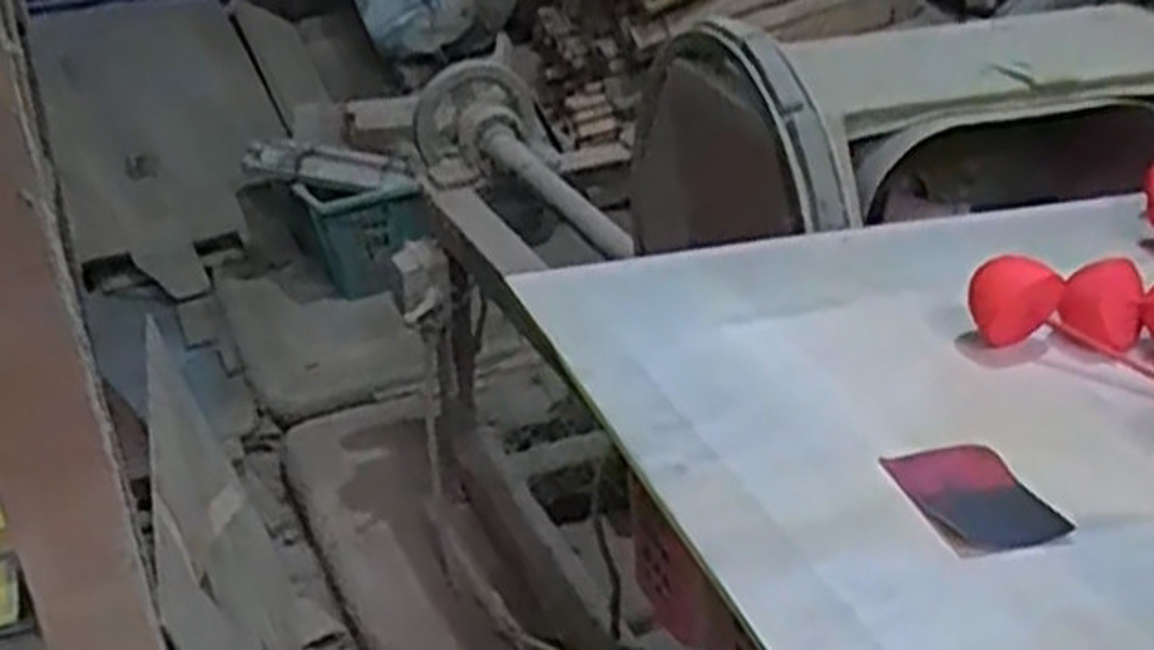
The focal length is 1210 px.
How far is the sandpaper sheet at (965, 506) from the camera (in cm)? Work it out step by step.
Opposite edges: (879, 461), (1073, 528)
Physical size ≈ 6.9 cm
Size in pixels = √((1073 − 879)² + (528 − 461)²) = 205 px
Distance from the camera = focal length × physical size / size in pixels = 1210 × 6.9 / 205 = 40.7 cm
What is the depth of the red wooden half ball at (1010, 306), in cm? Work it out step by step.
Opposite edges: (967, 292), (1064, 292)
Physical size ≈ 4.1 cm
Size in pixels = 1064 − 967 = 97 px
Distance from the camera = focal length × physical size / size in pixels = 1210 × 4.1 / 97 = 51.1 cm
